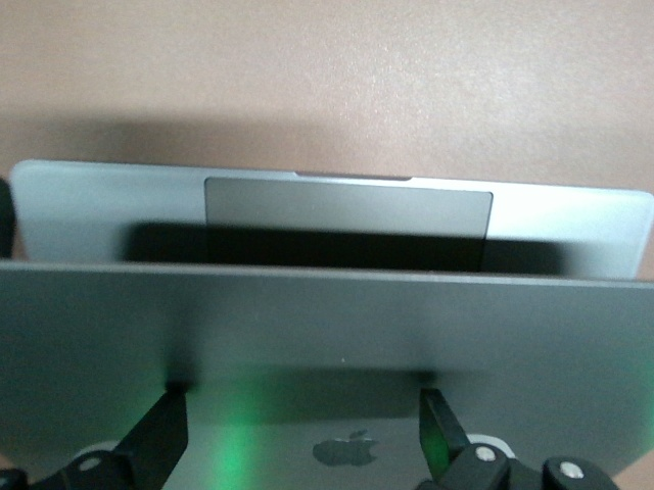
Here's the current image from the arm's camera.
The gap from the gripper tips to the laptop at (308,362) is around 4 centimetres.
